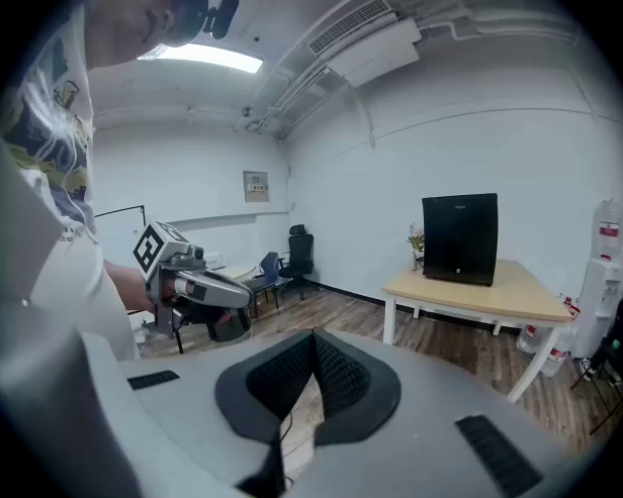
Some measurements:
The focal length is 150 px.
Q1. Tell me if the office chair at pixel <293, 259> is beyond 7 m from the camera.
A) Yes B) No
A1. B)

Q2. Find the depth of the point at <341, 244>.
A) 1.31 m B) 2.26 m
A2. B)

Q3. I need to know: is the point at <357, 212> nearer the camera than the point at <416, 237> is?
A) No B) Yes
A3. A)

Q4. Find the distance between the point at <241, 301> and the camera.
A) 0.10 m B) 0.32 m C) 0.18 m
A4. C)

